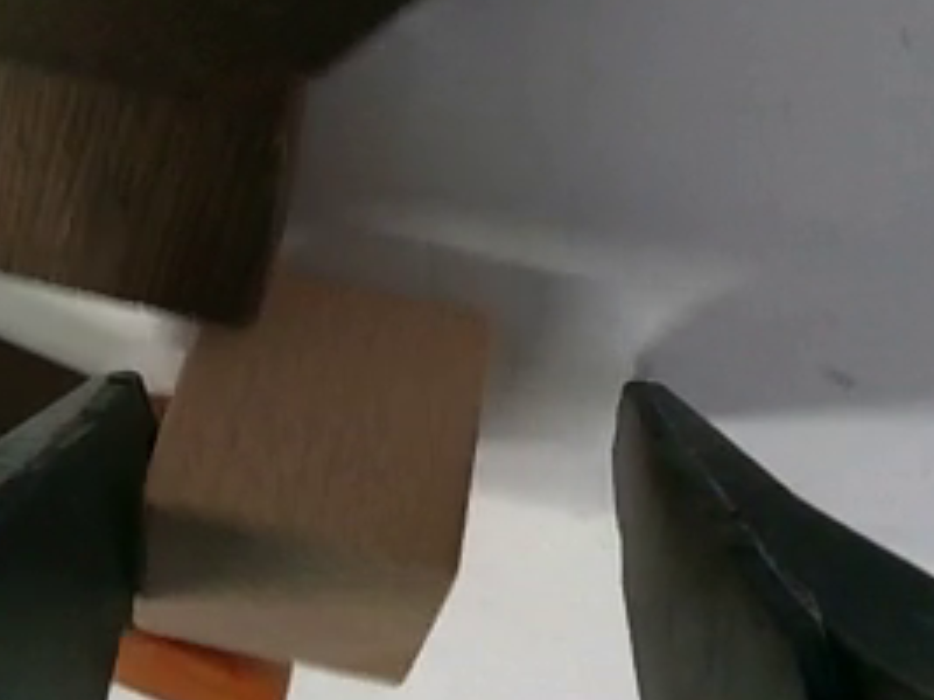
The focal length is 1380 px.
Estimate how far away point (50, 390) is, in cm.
16.1
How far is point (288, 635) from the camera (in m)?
0.14
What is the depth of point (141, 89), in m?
0.11
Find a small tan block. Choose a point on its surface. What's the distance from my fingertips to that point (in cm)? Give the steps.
Where the fingertips would meet: pixel (377, 408), depth ≈ 14.9 cm
Small tan block: pixel (313, 474), depth ≈ 12.7 cm
Forward = object depth − fingertip depth = 12.7 − 14.9 = -2.2 cm
Right of the fingertips ≈ -0.5 cm
Down from the fingertips ≈ 0.3 cm
Straight-line distance = √(forward² + right² + down²) = √((-2.2)² + (-0.5)² + 0.3²) = 2.3 cm
